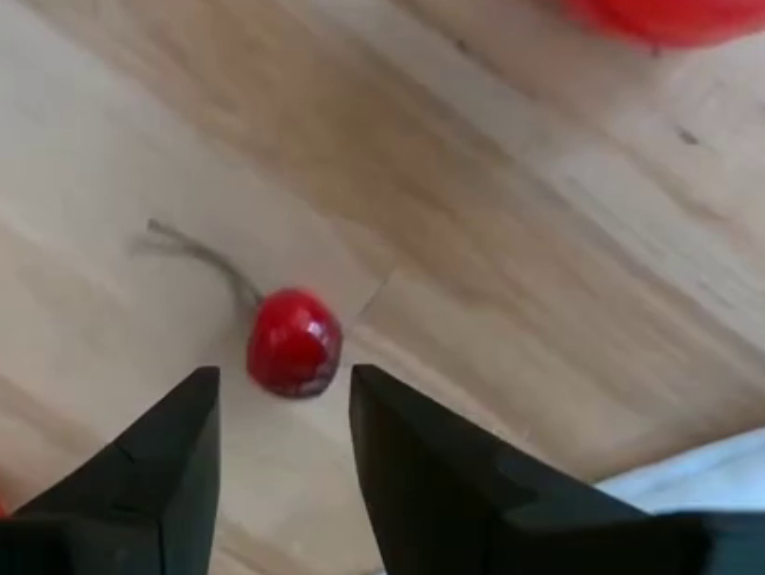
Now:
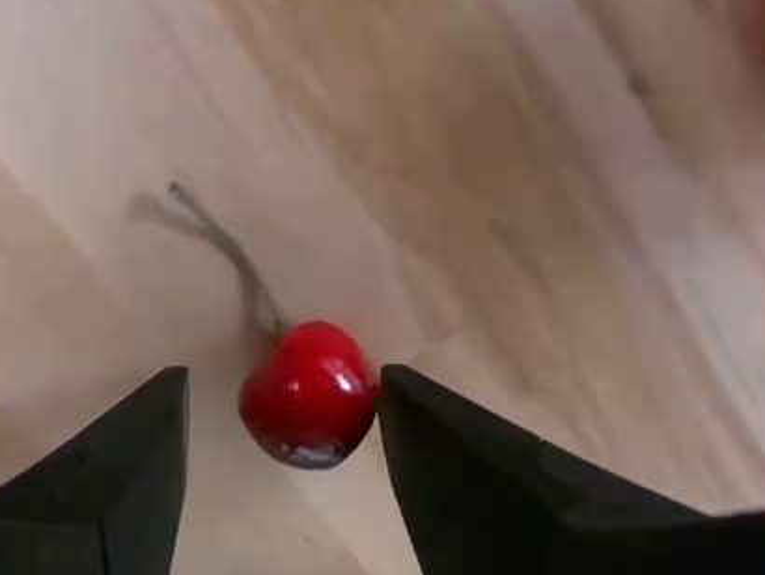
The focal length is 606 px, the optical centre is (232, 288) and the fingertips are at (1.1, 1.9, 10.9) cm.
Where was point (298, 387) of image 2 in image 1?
[280, 340]
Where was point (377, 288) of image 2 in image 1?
[324, 252]
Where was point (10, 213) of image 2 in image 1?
[49, 276]
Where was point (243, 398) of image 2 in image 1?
[247, 359]
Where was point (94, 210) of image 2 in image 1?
[104, 256]
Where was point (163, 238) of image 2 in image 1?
[158, 262]
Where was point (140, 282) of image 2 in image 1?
[151, 299]
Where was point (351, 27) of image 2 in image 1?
[245, 75]
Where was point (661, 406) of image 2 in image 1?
[582, 278]
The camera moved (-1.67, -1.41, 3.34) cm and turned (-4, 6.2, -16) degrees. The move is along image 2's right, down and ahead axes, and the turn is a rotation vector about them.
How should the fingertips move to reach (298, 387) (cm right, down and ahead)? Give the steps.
Same point in image 1: (280, 340)
Lens distortion: small
Corrected for the turn = (280, 340) rotated by (4, -6.2, 16) degrees = (205, 300)
Parallax in x = 205 - 298 = -93 px
Pixels from centre = 205 - 232 = -27 px
Depth = (focal length * move right - pixels from centre * move ahead) / parallax = (606 * (-1.67) - (-27) * 3.34) / (-93) = (-1012.02 - (-90.18)) / (-93) = -921.84 / (-93) = 9.9 cm
Right of the camera = (x - centre x) * depth / focal length = (298 - 232) * 9.9 / 606 = 1.1 cm
Down from the camera = (y - centre y) * depth / focal length = (387 - 288) * 9.9 / 606 = 1.6 cm
Offset = (right, down, depth) - fingertips = (1.1, 1.6, 9.9) - (1.1, 1.9, 10.9) = (0.0, -0.3, -1.0) cm
Would closing now pinch that exact spot? yes
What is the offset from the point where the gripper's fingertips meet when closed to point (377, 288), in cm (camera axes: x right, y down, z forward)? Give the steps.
Same point in image 1: (324, 252)
Lens distortion: small
Corrected for the turn = (324, 252) rotated by (4, -6.2, 16) degrees = (271, 228)
Parallax in x = 271 - 377 = -106 px
Pixels from centre = 271 - 232 = 39 px
Depth = (focal length * move right - pixels from centre * move ahead) / parallax = (606 * (-1.67) - 39 * 3.34) / (-106) = (-1012.02 - 130.26) / (-106) = -1142.28 / (-106) = 10.8 cm
Right of the camera = (x - centre x) * depth / focal length = (377 - 232) * 10.8 / 606 = 2.6 cm
Down from the camera = (y - centre y) * depth / focal length = (288 - 288) * 10.8 / 606 = 0.0 cm
Offset = (right, down, depth) - fingertips = (2.6, 0.0, 10.8) - (1.1, 1.9, 10.9) = (1.5, -1.9, -0.1) cm
Would closing now pinch that exact spot? maybe
